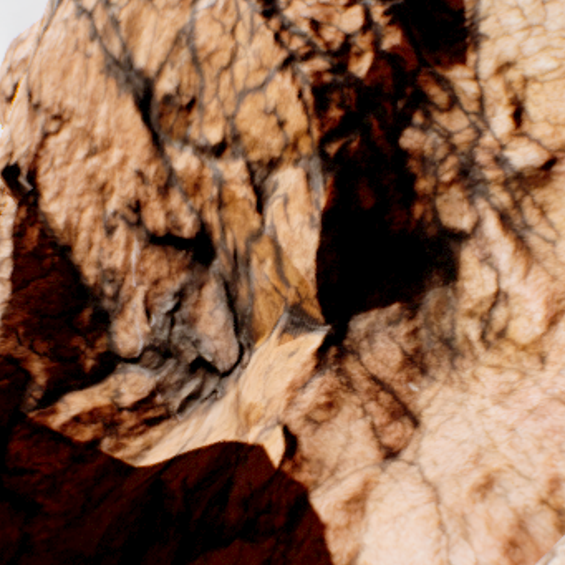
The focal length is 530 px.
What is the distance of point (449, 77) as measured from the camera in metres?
12.2

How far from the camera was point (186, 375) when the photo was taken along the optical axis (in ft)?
48.1

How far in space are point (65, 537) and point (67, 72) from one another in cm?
1376

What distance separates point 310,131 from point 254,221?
7.70ft

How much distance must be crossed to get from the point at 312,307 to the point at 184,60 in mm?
7367

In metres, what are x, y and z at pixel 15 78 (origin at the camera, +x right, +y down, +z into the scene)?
(-10.63, -7.96, 22.32)

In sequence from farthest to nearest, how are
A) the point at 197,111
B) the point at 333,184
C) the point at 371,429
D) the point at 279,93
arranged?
the point at 197,111
the point at 279,93
the point at 333,184
the point at 371,429

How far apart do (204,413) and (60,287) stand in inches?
253

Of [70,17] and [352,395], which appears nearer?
[352,395]

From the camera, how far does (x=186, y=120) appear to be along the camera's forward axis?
46.4ft

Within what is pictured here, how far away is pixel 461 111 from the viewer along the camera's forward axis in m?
11.7

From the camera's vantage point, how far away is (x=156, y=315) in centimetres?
1520

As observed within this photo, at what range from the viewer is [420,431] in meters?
9.00

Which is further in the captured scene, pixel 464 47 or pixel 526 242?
pixel 464 47

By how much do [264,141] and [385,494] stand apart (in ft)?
27.1

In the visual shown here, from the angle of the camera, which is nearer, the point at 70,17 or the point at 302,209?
the point at 302,209

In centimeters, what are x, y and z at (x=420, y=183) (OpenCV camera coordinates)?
(289, -202, 1140)

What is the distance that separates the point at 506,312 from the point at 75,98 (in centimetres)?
1420

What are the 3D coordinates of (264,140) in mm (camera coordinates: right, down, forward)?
(-410, -3158, 12507)

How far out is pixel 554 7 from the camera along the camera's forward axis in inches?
485

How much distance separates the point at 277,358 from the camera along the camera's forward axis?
10.8 meters

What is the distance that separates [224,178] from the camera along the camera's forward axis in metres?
13.3

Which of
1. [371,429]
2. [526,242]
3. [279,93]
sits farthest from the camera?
[279,93]
